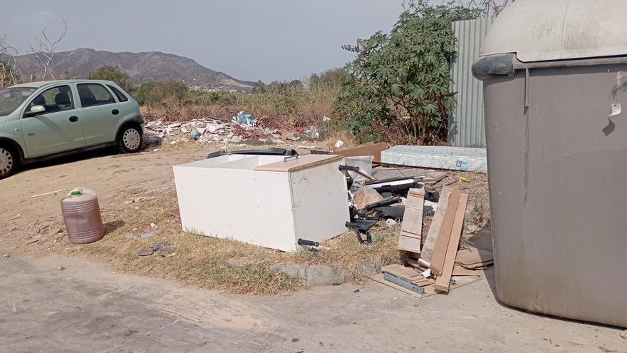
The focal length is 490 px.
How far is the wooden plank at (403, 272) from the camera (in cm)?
446.5
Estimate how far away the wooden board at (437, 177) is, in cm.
735.2
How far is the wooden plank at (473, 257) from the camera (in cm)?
472.7
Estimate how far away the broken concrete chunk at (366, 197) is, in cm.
601.2
